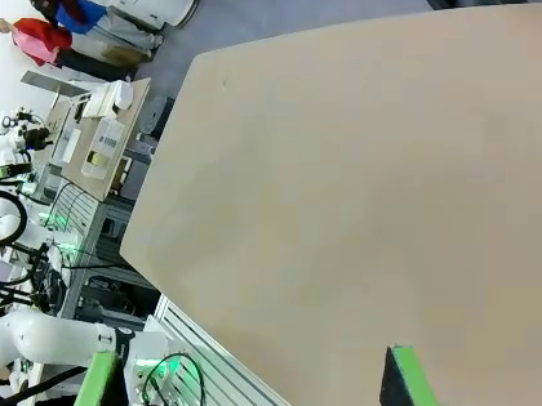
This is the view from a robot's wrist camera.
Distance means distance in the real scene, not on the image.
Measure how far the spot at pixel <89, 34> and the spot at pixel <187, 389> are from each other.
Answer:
453.1 cm
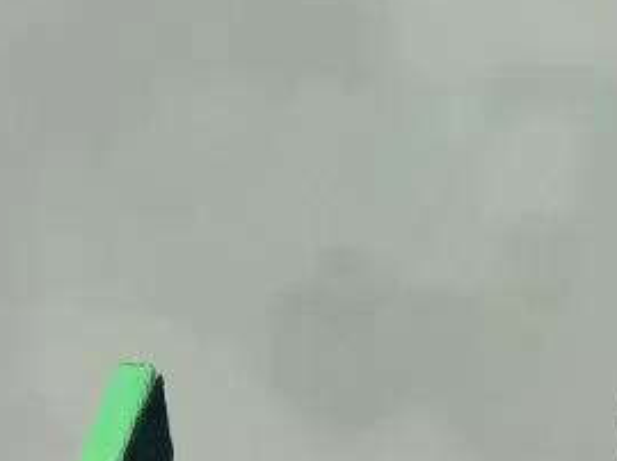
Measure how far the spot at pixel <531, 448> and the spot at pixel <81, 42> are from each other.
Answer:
20.1 cm
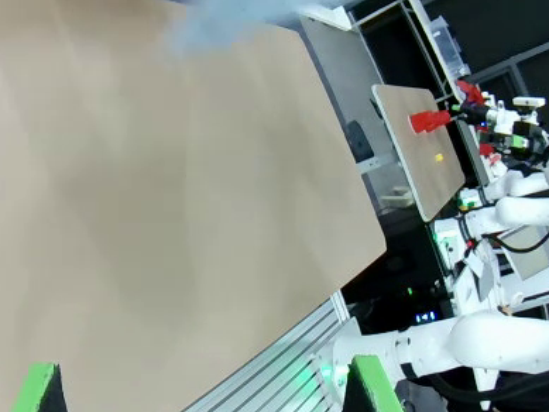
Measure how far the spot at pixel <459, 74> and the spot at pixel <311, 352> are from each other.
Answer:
286.9 cm
